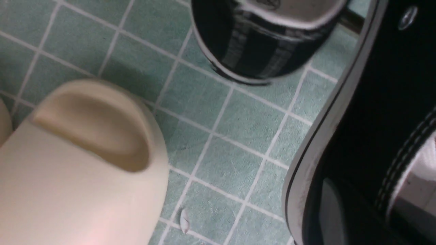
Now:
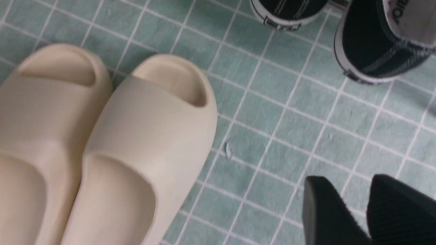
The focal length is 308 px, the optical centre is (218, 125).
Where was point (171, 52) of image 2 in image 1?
[100, 73]
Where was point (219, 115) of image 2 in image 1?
[172, 168]
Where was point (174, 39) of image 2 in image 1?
[106, 52]
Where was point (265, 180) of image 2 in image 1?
out of view
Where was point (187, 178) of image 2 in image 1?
out of view
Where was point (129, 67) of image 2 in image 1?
[38, 94]
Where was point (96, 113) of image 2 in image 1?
out of view
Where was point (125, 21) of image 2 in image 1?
[30, 20]
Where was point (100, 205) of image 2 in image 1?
out of view
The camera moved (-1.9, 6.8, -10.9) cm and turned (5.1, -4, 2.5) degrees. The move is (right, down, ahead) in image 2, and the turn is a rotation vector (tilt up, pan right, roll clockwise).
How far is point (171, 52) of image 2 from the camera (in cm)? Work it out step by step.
Same point in image 1: (100, 73)
Lens distortion: small
With the camera's turn undone = (100, 73) rotated by (-5.1, 4, -2.5) degrees = (124, 106)
Parallax in y = 106 − 52 = 54 px
Pixels from centre = 106 − 125 = -19 px
Depth = (focal length × move down − pixels from centre × move ahead) ÷ parallax = (308 × 6.8 − (-19) × (-10.9)) ÷ 54 = (2094.4 − 207.1) ÷ 54 = 1887.3 ÷ 54 = 34.9 cm
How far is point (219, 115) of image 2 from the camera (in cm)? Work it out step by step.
Same point in image 1: (172, 168)
Lens distortion: small
With the camera's turn undone = (172, 168) rotated by (-5.1, 4, -2.5) degrees = (196, 197)
Parallax in y = 197 − 115 = 82 px
Pixels from centre = 197 − 125 = 72 px
Depth = (focal length × move down − pixels from centre × move ahead) ÷ parallax = (308 × 6.8 − 72 × (-10.9)) ÷ 82 = (2094.4 − (-784.8)) ÷ 82 = 2879.2 ÷ 82 = 35.1 cm
